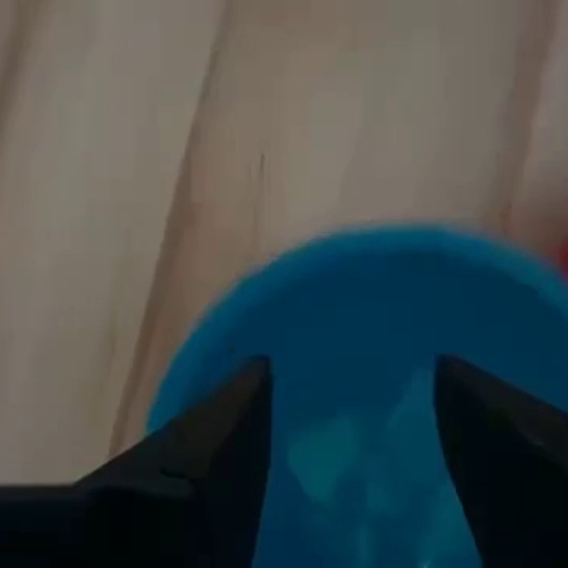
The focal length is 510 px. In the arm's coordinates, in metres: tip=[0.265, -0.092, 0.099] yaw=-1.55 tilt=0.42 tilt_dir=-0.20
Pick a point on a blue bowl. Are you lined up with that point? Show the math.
Blue bowl: at (491, 302)
Going straight down, the gripper lands at: (314, 349)
Gap right in the image ~ 0.054 m
Gap up in the image ~ 0.017 m
Image right, in the arm's axes = (cos(yaw), sin(yaw)) = (cos(-1.55), sin(-1.55)) = (0.021, -1.000)
Image up, in the arm's axes = (-sin(yaw), cos(yaw)) = (1.000, 0.021)
Move = gap right * image right + gap up * image up = 0.054 * (0.021, -1.000) + 0.017 * (1.000, 0.021) = (0.018, -0.054) m
Goal = tip + move = (0.265, -0.092) + (0.018, -0.054) = (0.283, -0.146) m
Distance to move = sqrt(0.018**2 + (-0.054)**2) = 0.057 m
Lined up (within 0.02 m)? 0.057 >= 0.02, so no
